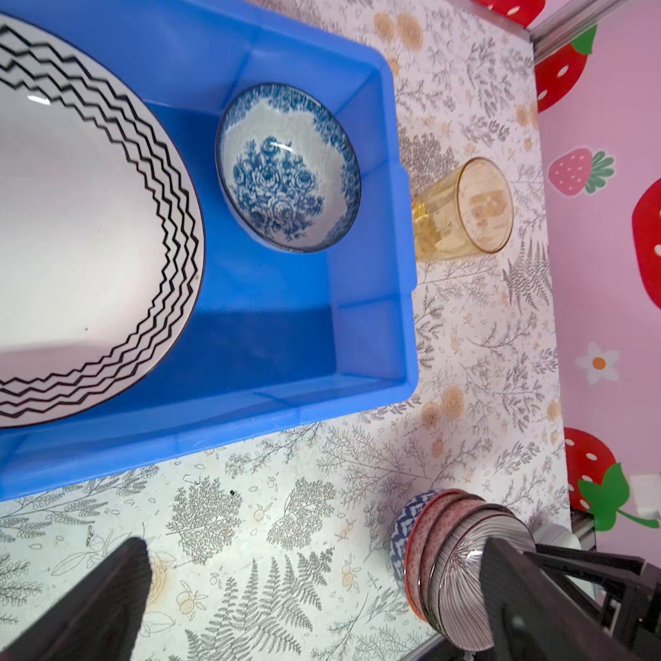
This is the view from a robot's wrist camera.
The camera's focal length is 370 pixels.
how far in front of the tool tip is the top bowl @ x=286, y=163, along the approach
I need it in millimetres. 286 mm
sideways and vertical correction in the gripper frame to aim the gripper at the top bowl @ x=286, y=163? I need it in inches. Left by 0.9 in and up by 3.0 in
